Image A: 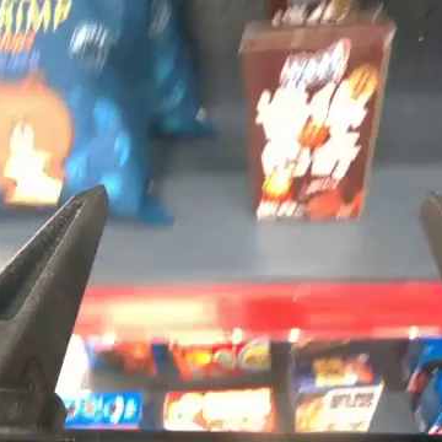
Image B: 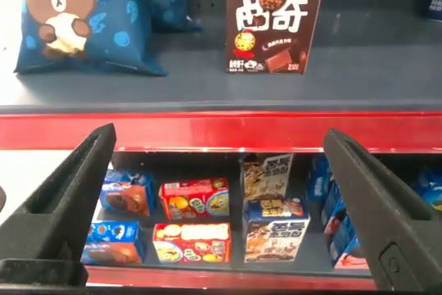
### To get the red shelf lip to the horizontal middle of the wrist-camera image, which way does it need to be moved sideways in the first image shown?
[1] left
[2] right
[1]

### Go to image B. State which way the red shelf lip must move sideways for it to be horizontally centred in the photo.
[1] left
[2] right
[1]

